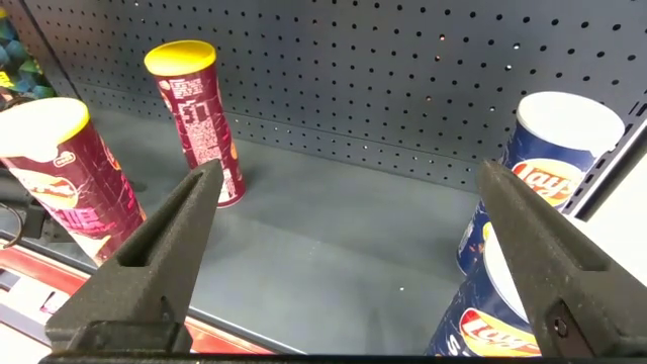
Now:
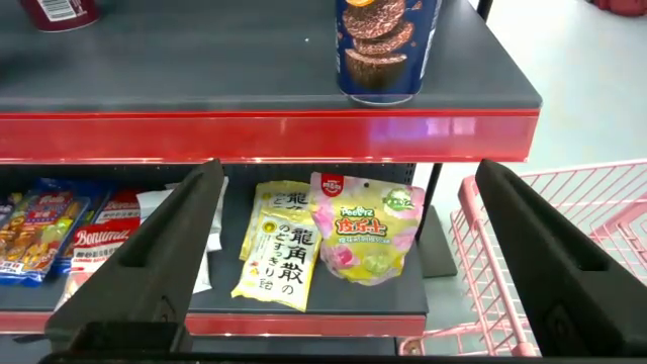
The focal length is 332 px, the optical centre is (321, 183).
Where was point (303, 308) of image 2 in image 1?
out of view
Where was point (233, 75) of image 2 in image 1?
[332, 326]
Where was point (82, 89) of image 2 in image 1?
[220, 303]
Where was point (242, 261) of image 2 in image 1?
out of view
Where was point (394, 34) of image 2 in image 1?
out of view
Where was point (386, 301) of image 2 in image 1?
out of view
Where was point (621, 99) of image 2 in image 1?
out of view
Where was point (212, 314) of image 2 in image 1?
out of view
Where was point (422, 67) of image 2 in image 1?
out of view
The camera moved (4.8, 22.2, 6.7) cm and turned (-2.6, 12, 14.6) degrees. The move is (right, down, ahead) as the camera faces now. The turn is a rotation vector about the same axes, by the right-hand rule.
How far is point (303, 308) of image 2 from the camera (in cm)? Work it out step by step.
Match in image 1: out of view, so can't triangulate
Estimated depth ~ 55.4 cm
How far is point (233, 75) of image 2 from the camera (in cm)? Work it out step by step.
Match in image 1: (332, 326)
Lens distortion: small
With the camera's turn undone = (332, 326) rotated by (2.6, -12, -14.6) degrees = (297, 311)
Parallax in y = 311 - 75 = 236 px
Pixels from centre = 311 - 183 = 128 px
Depth = (focal length * move down - pixels from centre * move ahead) / parallax = (332 * 22.2 - 128 * 6.7) / 236 = (7370.4 - 857.6) / 236 = 6512.8 / 236 = 27.6 cm
